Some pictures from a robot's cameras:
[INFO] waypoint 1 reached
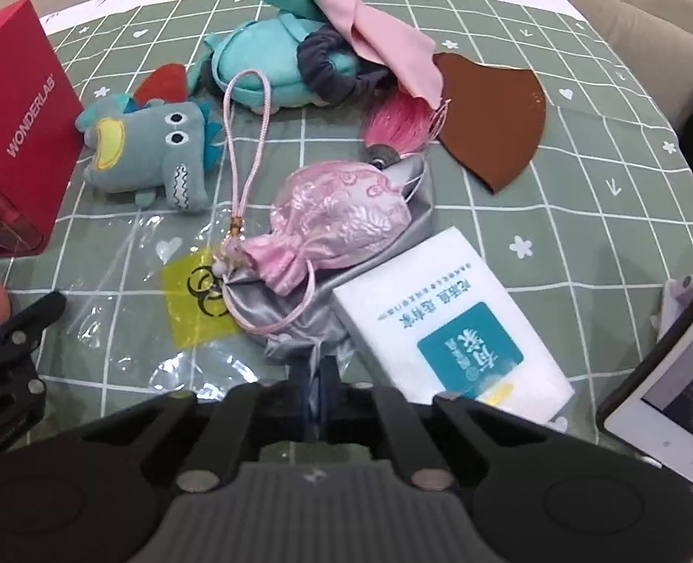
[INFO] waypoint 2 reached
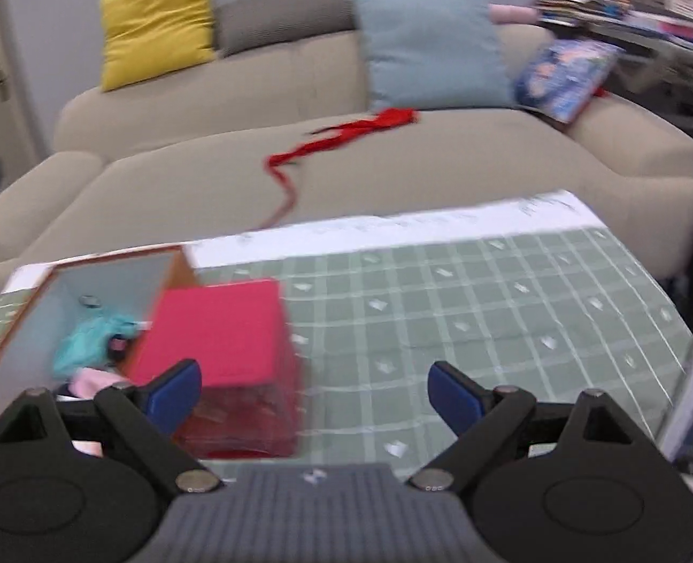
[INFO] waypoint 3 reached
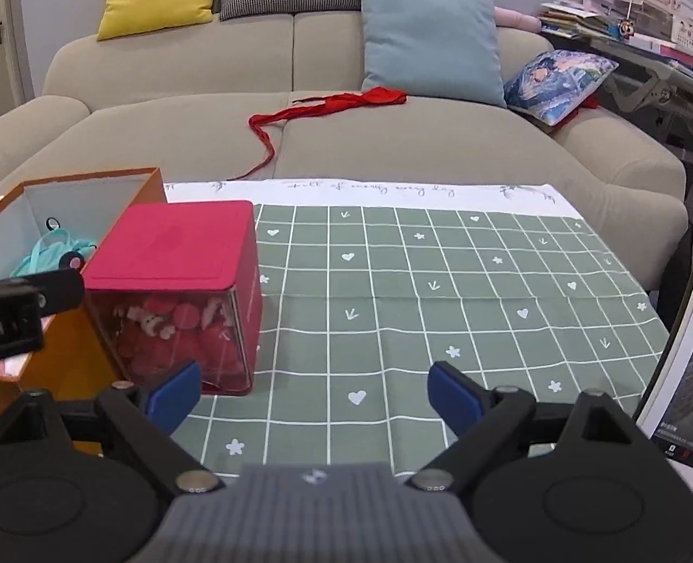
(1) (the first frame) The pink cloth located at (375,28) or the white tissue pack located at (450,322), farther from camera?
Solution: The pink cloth, I'd say.
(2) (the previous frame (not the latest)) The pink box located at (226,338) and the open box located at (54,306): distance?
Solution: They're about 31.4cm apart.
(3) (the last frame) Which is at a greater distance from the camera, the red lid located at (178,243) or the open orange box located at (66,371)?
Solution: the red lid
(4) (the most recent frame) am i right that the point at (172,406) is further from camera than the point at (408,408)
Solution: no
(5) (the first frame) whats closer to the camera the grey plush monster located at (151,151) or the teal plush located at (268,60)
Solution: Closer: the grey plush monster
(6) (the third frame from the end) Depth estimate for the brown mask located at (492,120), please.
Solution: The depth is 23.5cm.
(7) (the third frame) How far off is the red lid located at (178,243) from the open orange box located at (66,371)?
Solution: Estimated: 12.8cm.
